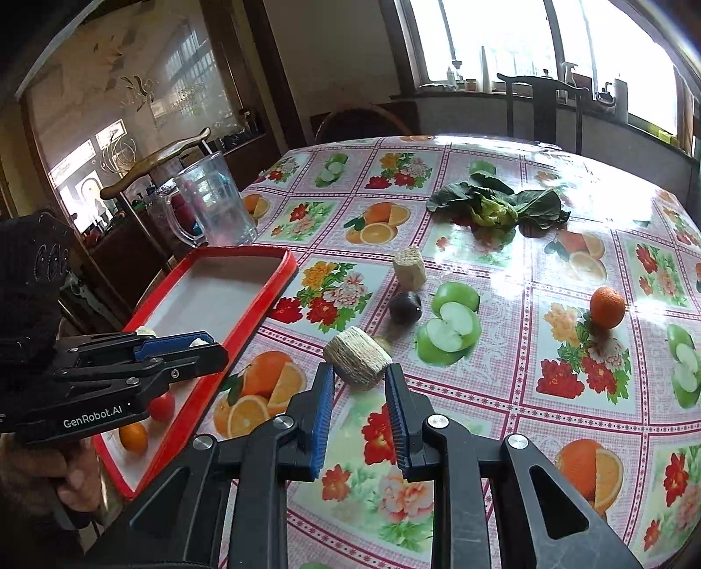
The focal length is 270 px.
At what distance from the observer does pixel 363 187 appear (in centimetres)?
38.4

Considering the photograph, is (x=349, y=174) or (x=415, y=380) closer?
(x=415, y=380)

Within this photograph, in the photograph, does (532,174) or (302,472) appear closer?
(302,472)

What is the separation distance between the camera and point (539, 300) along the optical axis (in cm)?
19.8

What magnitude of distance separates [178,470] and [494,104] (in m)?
1.585

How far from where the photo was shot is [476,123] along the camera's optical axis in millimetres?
1106

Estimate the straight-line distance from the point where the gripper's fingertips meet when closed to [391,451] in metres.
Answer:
0.064

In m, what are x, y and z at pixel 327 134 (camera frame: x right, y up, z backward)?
(-0.204, 1.157, -1.607)

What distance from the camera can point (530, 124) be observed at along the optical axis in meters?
0.889

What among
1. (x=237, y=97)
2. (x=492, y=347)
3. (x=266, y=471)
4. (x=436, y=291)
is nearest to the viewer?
(x=266, y=471)

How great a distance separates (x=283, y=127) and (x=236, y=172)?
57.7 centimetres

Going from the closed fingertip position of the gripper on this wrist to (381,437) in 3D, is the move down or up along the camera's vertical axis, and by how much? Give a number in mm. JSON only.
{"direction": "down", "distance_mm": 51}

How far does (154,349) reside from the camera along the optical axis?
0.140 meters

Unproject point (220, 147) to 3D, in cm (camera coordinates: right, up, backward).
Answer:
(-73.3, 82.4, -113.9)

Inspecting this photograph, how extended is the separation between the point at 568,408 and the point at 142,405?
24.9 cm

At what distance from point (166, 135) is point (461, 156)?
62.12 inches

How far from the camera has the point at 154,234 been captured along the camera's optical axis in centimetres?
63.0

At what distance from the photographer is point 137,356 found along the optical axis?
13.1 centimetres

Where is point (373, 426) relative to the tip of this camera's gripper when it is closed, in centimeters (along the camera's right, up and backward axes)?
(0.9, -4.6, -3.5)

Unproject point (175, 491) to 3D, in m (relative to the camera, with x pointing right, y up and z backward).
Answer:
(-0.049, -0.051, -0.046)

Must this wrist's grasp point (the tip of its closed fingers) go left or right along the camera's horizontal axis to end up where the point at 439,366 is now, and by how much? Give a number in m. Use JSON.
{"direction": "right", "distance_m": 0.058}

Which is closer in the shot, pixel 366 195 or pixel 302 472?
pixel 302 472

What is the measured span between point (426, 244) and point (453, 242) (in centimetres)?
3.1

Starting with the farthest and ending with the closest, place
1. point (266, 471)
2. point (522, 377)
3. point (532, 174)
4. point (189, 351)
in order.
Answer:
point (532, 174), point (522, 377), point (189, 351), point (266, 471)

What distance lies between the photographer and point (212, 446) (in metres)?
0.063

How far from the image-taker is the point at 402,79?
45.37 inches

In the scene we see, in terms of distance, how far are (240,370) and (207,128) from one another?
0.962 meters
